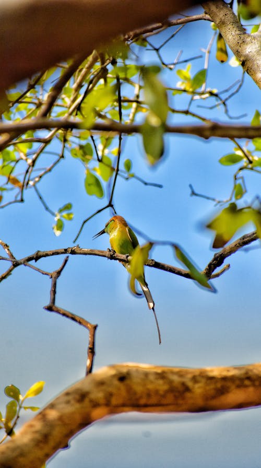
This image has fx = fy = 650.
- For this image, is the camera closer to the spot at pixel [118, 23] or not, when compared with the small green bird? Return a boolean.
- true
- please estimate depth for the spot at pixel [213, 376]
Roughly is fine.
- approx. 49cm
- Is it the case that the spot at pixel [54, 6] lies farther from the camera than the spot at pixel [233, 39]? Return a boolean.
- false
- what's the real distance the spot at pixel [233, 39] to the small green bird seen at [127, 248]
Roughly is fine.
- approx. 43cm
- Any idea how far the spot at pixel [118, 23] is from the spot at pixel [54, 6]? Roughly is fine.
- approx. 4cm
